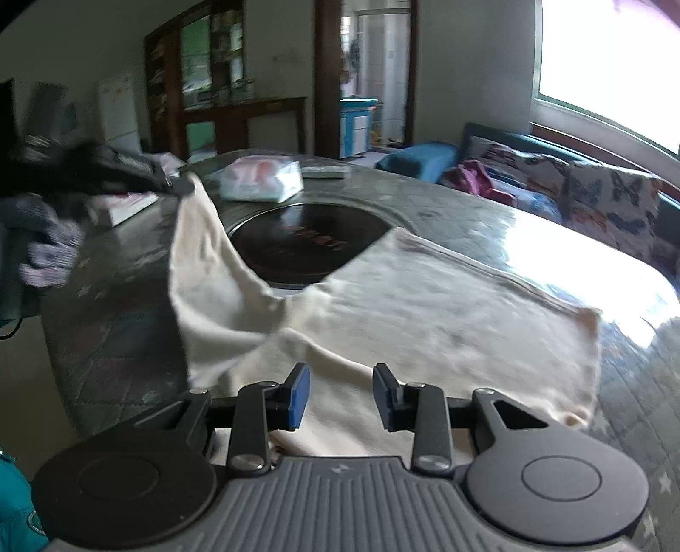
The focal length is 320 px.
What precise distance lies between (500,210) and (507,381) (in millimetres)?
409

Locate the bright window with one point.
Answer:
(612, 64)

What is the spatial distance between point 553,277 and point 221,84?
3490 millimetres

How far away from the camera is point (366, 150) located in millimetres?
3464

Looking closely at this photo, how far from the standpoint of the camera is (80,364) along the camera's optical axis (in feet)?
0.706

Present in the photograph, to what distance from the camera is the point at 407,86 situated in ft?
5.648

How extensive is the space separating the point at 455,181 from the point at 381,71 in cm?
304.0

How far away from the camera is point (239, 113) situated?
2000 mm

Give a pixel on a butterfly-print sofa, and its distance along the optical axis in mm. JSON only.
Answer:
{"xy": [595, 195], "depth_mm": 1221}

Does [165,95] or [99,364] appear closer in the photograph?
[99,364]

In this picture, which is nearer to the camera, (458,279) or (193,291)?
(193,291)

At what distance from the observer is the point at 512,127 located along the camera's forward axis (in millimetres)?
1509

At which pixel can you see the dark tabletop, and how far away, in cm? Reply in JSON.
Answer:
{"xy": [489, 212], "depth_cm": 50.1}

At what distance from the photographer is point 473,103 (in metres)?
1.556

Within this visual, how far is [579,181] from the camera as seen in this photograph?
1262 millimetres

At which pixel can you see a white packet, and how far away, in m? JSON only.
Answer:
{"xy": [262, 181], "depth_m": 0.473}

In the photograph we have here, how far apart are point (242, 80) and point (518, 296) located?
282.4 cm

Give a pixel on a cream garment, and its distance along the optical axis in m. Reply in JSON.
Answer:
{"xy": [425, 323], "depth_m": 0.270}

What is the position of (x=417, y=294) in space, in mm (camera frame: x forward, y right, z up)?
(303, 73, 1)

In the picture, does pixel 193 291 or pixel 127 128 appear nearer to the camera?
pixel 193 291

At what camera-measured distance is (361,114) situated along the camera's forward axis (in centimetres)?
295.3

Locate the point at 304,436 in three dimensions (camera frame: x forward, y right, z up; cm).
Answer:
(18.1, -2.4, -8.8)
